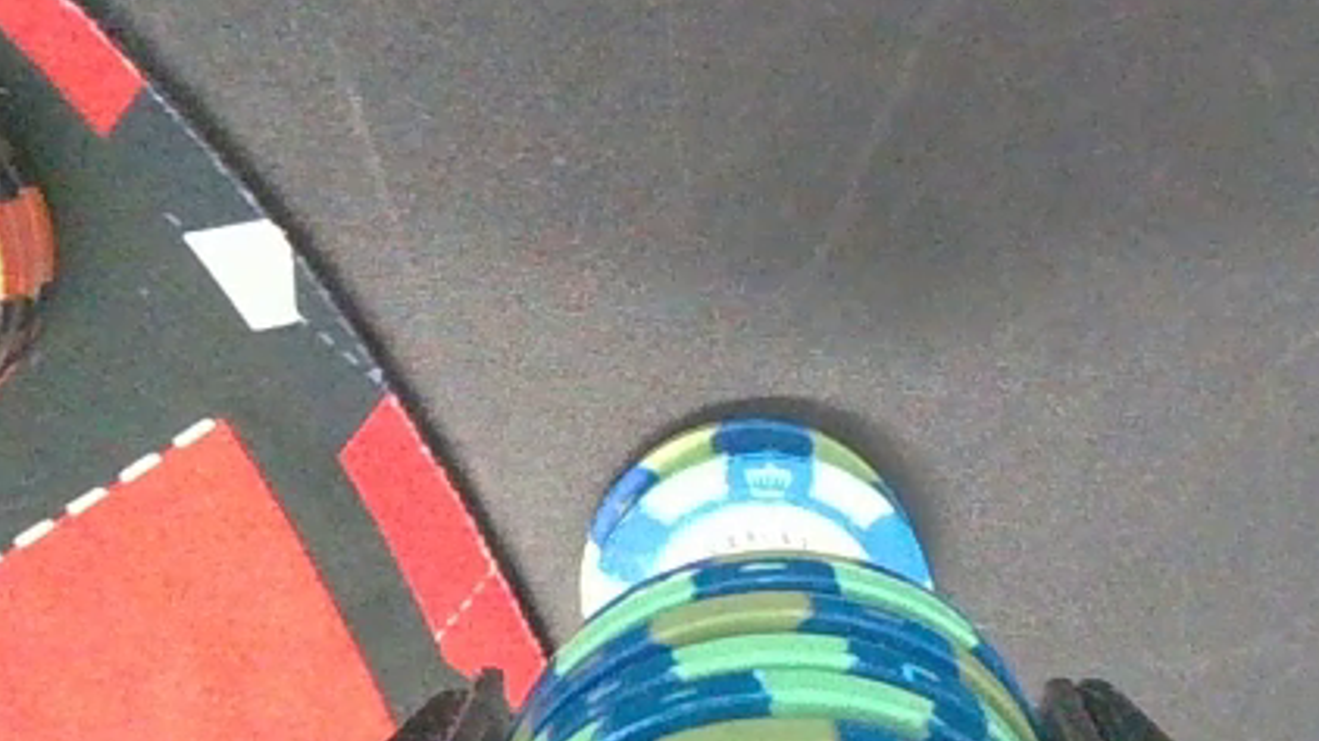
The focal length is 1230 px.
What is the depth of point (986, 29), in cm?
13.5
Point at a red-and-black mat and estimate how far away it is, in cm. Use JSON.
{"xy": [126, 730], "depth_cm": 14.4}
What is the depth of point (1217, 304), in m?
0.142
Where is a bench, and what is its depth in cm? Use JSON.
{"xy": [1217, 39], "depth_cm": 13.7}
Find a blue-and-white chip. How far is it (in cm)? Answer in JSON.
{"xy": [754, 501], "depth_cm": 13.1}
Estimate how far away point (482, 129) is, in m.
0.135
